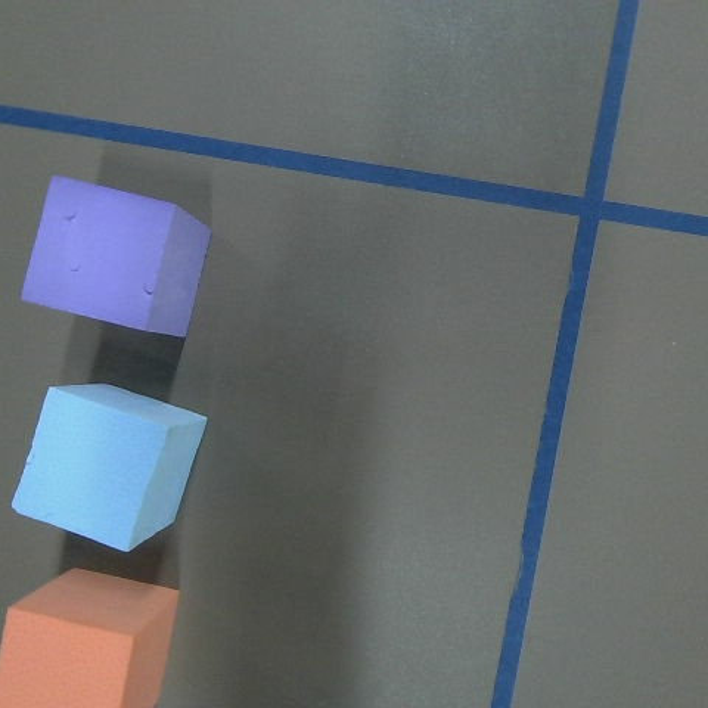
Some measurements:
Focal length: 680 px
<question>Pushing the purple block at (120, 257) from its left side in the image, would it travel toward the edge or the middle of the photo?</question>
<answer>the middle</answer>
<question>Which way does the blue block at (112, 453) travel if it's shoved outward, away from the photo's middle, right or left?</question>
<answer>left</answer>
